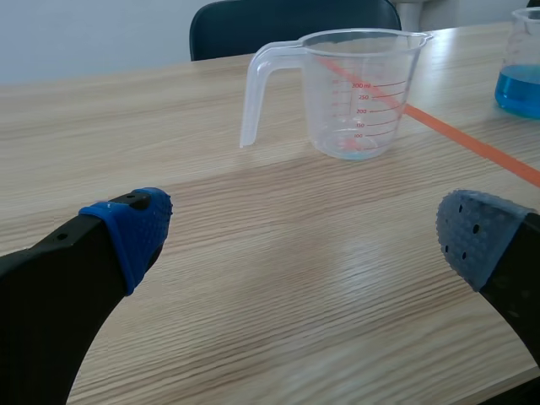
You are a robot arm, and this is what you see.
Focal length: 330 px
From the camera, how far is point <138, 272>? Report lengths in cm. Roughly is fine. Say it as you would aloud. ten centimetres
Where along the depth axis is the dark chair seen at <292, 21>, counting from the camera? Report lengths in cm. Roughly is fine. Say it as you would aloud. sixty-six centimetres
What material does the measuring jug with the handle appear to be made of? It seems to be made of clear plastic.
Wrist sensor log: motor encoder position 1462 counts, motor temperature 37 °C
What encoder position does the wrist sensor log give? 1462 counts
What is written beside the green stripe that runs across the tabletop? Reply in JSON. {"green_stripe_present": false, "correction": "The stripe on the tabletop is orange-red, not green, and no writing is visible beside it."}
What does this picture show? A gripper's two fingers with blue textured tips reach over a light wood-grain table holding a clear measuring cup, with a container of blue liquid at the right edge.
